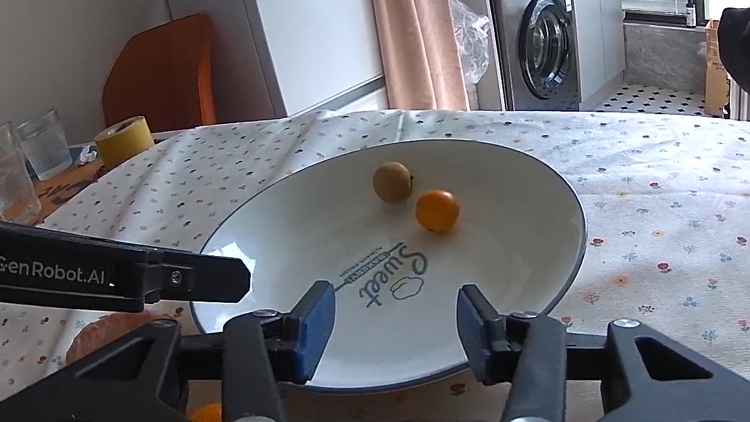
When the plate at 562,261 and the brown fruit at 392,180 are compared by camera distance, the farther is the brown fruit.
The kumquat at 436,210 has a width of 2.6 cm.
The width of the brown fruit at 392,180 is 2.8 cm.
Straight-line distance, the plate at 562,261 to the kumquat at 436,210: 9.5 cm.
